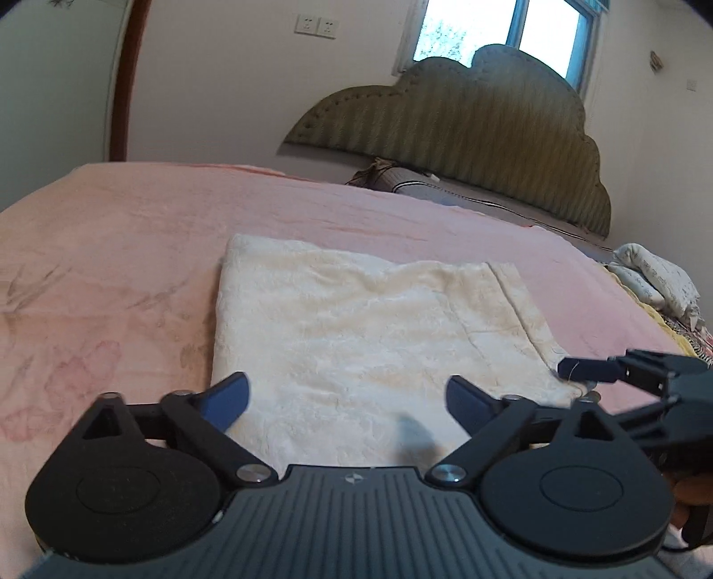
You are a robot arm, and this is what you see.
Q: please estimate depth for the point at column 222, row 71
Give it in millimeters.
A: About 991 mm.
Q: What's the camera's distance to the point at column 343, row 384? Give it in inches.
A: Depth: 7.2 in.
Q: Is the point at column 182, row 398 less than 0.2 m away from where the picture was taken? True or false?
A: true
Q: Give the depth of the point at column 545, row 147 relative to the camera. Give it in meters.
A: That's 1.355 m.
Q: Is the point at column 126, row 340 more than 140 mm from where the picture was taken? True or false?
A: true
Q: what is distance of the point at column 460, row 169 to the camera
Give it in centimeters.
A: That's 135.8 cm.
